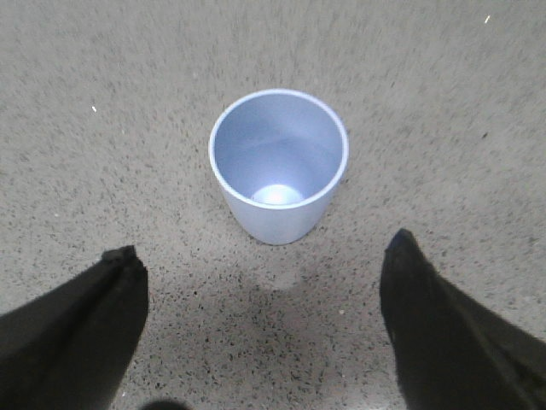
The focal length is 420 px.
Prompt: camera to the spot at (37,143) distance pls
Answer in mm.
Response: 360 millimetres

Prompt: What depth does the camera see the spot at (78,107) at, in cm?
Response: 37.6 centimetres

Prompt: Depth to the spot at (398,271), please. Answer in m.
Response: 0.107 metres

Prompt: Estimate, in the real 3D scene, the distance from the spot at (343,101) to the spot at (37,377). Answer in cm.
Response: 34.1 centimetres

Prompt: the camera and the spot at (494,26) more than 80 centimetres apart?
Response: no

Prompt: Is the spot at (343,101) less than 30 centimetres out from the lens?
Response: no

